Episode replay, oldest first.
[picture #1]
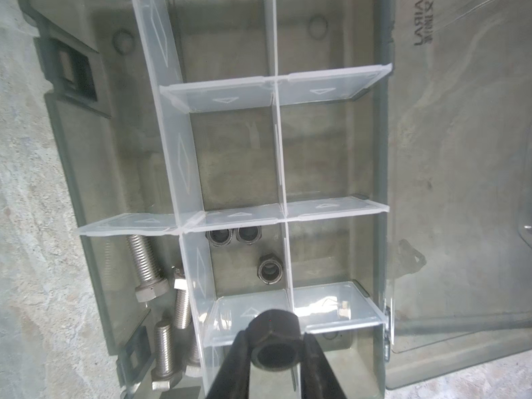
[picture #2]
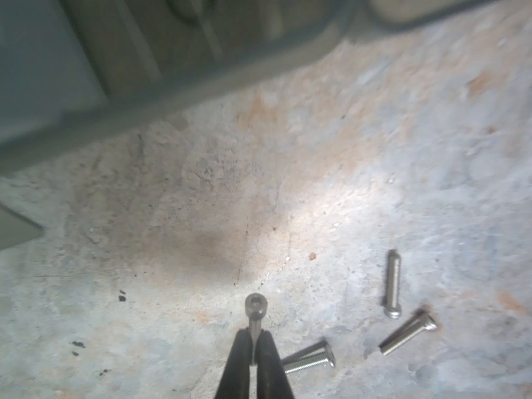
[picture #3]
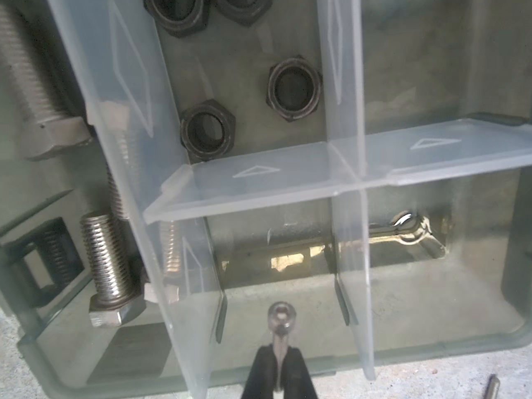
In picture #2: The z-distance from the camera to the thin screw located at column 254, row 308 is 87mm.
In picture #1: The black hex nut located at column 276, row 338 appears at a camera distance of 84mm.
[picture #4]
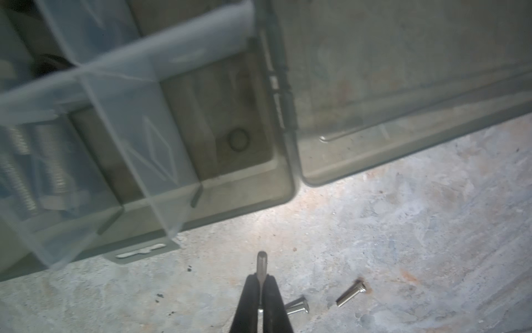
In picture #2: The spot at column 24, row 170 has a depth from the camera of 82mm.
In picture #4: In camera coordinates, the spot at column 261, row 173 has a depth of 141mm.
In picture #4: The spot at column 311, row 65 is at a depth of 115mm.
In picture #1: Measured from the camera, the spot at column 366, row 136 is 181mm away.
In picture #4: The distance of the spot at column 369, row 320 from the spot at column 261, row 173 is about 208mm.
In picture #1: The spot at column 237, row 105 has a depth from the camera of 165mm.
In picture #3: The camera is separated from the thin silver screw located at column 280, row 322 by 87mm.
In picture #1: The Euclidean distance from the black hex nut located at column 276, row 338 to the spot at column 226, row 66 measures 169mm.
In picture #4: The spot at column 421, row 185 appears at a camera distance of 149mm.
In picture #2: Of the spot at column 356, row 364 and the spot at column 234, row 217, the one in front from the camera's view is the spot at column 234, row 217.
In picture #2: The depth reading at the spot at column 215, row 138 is 86mm.
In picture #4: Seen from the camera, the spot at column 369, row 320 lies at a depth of 208mm.
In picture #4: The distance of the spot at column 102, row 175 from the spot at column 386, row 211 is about 223mm.
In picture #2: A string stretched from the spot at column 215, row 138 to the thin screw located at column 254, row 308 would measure 64mm.
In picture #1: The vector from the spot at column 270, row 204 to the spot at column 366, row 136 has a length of 93mm.
